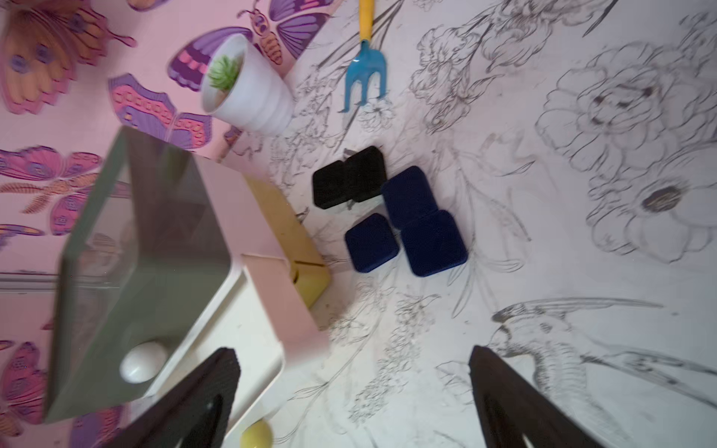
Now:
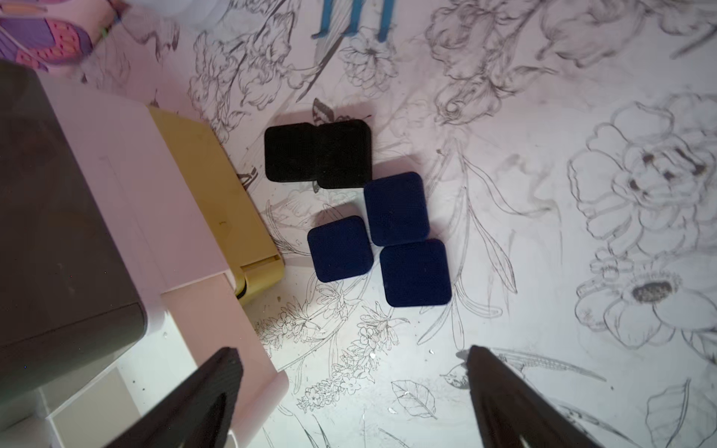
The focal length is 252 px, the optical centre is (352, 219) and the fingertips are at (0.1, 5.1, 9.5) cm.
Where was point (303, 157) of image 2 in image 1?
[337, 180]
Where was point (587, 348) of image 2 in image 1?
[624, 275]
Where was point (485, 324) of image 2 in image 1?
[510, 279]
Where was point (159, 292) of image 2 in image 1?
[240, 253]
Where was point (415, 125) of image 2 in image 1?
[413, 140]
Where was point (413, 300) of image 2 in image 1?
[436, 264]
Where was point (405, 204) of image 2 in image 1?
[412, 189]
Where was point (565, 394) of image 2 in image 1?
[626, 335]
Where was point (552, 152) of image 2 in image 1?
[520, 122]
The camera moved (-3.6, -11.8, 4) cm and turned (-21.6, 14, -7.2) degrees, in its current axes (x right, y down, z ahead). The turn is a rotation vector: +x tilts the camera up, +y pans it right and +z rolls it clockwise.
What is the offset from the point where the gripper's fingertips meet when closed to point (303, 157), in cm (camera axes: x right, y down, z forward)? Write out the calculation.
Same point in image 1: (337, 180)
Lens distortion: small
Without the rotation = (337, 180) rotated by (21.6, -14, 7.2) degrees = (278, 60)
Disparity in y = 60 − 157 = -97 px
Pixels from centre = 60 − 219 = -159 px
Depth = (focal length × move down − pixels from centre × move ahead) / disparity = (252 × (-11.8) − (-159) × 4) / (-97) = (-2973.6 − (-636)) / (-97) = -2337.6 / (-97) = 24.1 cm
Right of the camera ≈ -4.7 cm
Down from the camera ≈ -5.5 cm
From the fingertips = (right, down, depth) − fingertips = (-4.7, -5.5, 24.1) − (0.1, 5.1, 9.5) = (-4.8, -10.6, 14.6) cm
Between the fingers? no
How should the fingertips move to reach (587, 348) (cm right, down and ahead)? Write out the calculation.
Same point in image 1: (624, 275)
Lens distortion: small
Without the rotation = (624, 275) rotated by (21.6, -14, 7.2) degrees = (510, 201)
Disparity in y = 201 − 348 = -147 px
Pixels from centre = 201 − 219 = -18 px
Depth = (focal length × move down − pixels from centre × move ahead) / disparity = (252 × (-11.8) − (-18) × 4) / (-147) = (-2973.6 − (-72)) / (-147) = -2901.6 / (-147) = 19.7 cm
Right of the camera ≈ 18.4 cm
Down from the camera ≈ 9.4 cm
From the fingertips = (right, down, depth) − fingertips = (18.4, 9.4, 19.7) − (0.1, 5.1, 9.5) = (18.3, 4.3, 10.2) cm
Between the fingers? no
